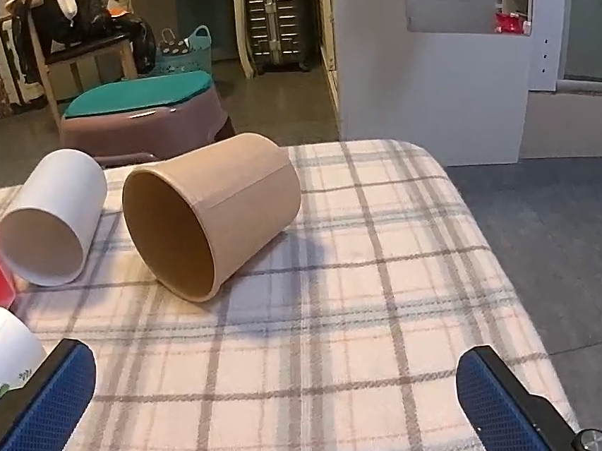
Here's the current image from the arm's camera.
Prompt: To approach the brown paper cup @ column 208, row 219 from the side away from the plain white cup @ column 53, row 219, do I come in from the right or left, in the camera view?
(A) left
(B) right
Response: B

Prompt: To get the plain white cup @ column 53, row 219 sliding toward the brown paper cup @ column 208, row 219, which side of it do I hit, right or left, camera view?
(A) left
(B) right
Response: A

